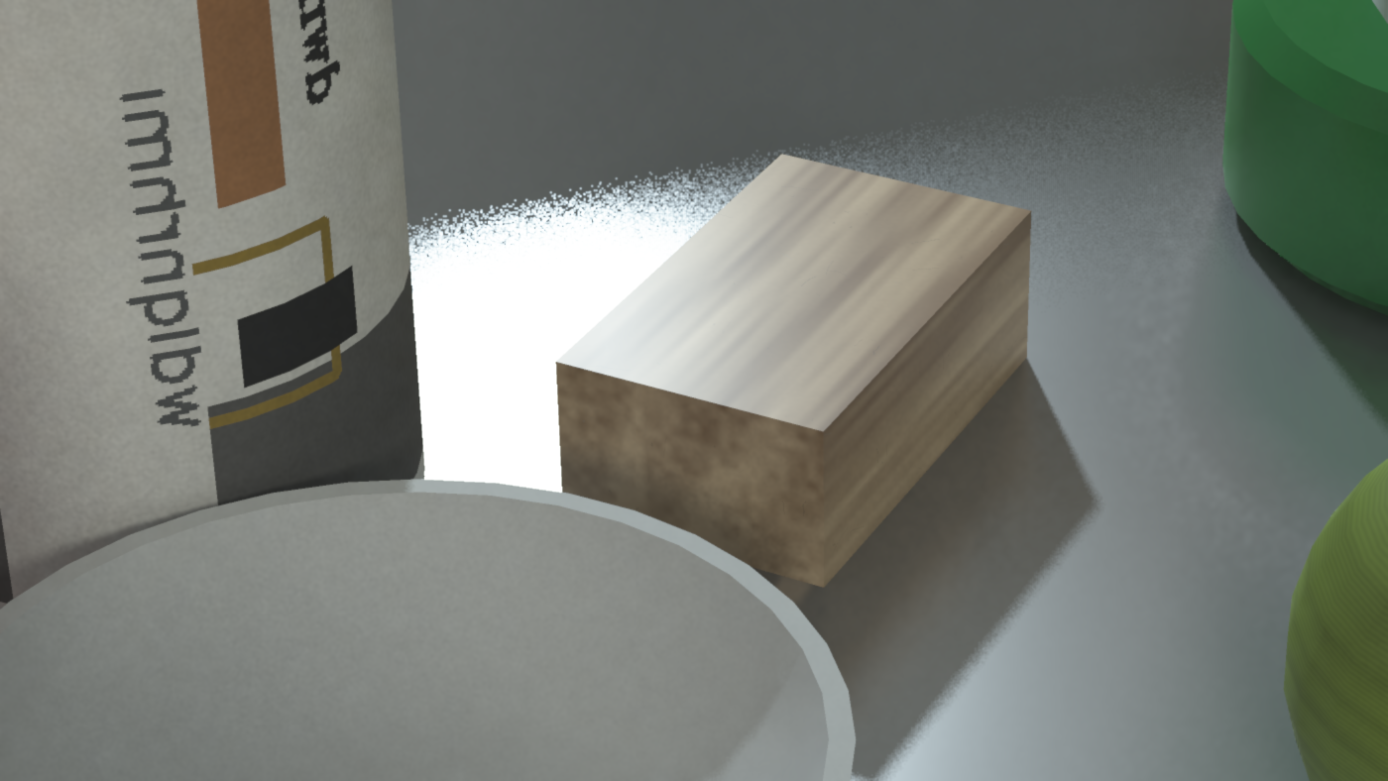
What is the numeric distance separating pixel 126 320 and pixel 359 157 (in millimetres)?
36

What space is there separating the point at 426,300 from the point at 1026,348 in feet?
0.293

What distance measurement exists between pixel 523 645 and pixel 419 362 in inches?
3.44

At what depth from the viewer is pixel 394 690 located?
43.9 cm

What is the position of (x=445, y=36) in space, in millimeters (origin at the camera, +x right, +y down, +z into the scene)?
(-42, -60, 610)

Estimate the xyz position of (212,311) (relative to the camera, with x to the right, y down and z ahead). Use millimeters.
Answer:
(-58, -9, 432)

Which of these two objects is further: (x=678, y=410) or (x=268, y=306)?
(x=678, y=410)

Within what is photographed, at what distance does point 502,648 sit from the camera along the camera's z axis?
440 millimetres

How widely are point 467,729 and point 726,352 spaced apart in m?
0.067

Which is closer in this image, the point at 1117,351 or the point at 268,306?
the point at 268,306

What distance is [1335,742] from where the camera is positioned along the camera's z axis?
1.279 feet

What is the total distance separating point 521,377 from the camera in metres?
0.514

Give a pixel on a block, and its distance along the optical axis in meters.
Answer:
(798, 363), 0.469 meters

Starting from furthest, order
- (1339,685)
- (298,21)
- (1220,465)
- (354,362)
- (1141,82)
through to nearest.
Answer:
(1141,82) → (1220,465) → (354,362) → (298,21) → (1339,685)

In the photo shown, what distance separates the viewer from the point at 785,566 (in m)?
0.468

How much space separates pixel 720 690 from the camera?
1.392 ft

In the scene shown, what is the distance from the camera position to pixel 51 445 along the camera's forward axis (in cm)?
43.8

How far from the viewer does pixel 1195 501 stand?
482 mm
